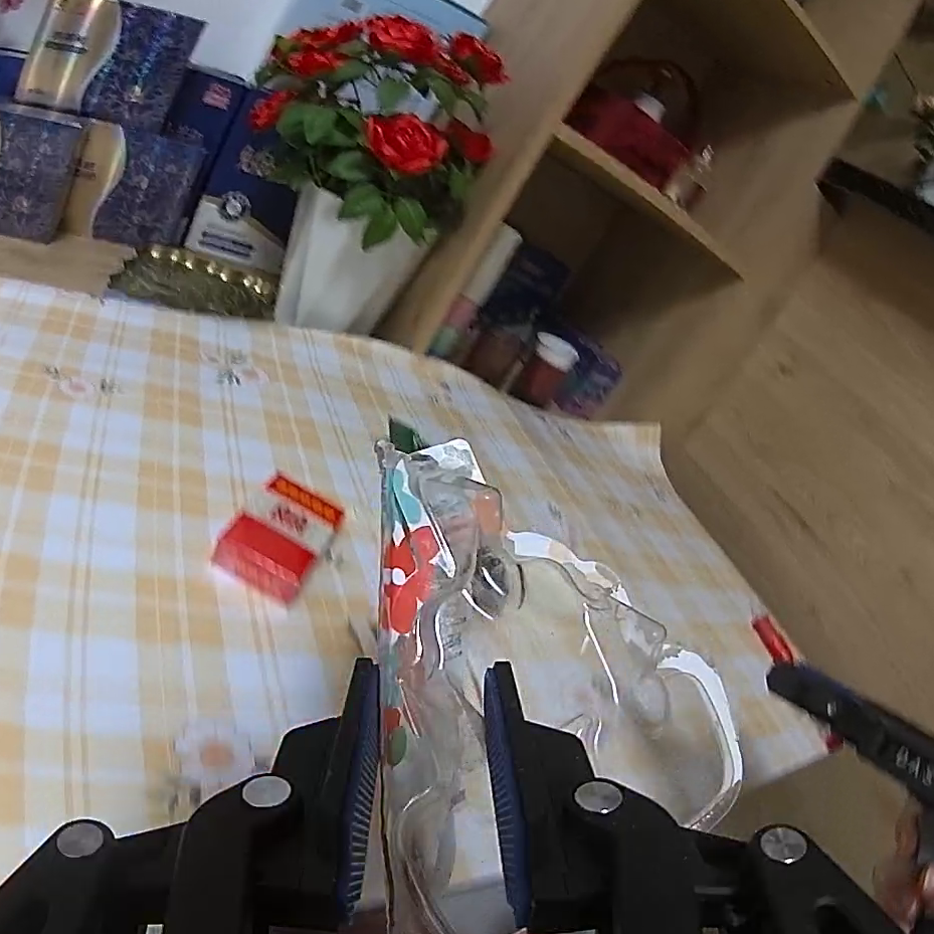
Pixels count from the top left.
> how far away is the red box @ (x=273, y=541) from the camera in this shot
36.5 centimeters
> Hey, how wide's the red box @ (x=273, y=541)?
5.6 centimeters
